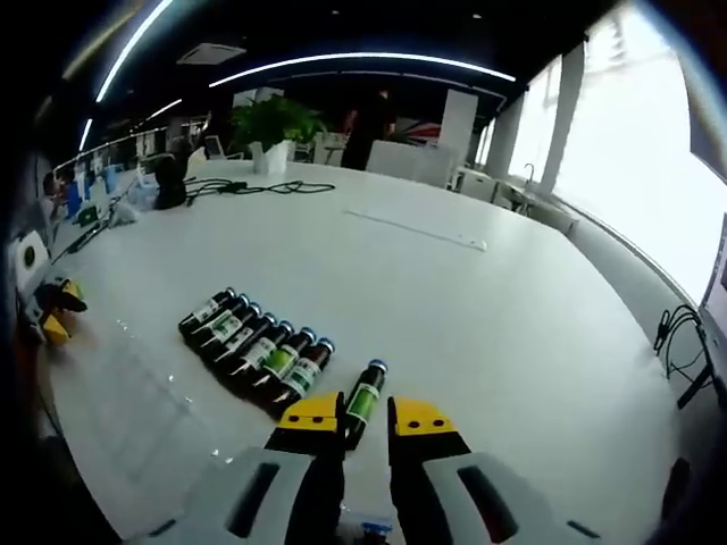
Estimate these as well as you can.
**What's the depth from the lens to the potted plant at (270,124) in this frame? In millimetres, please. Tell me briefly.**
Depth: 642 mm.

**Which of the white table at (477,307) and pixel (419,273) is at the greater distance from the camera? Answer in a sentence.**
I'd go with pixel (419,273).

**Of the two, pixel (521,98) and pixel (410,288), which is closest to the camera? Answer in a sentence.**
Pixel (410,288) sits closer.

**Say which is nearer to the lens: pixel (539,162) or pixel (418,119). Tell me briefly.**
Should be pixel (539,162).

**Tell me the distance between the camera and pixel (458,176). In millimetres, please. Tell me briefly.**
Looks like 2763 mm.

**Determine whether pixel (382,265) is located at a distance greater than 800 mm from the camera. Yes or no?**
No

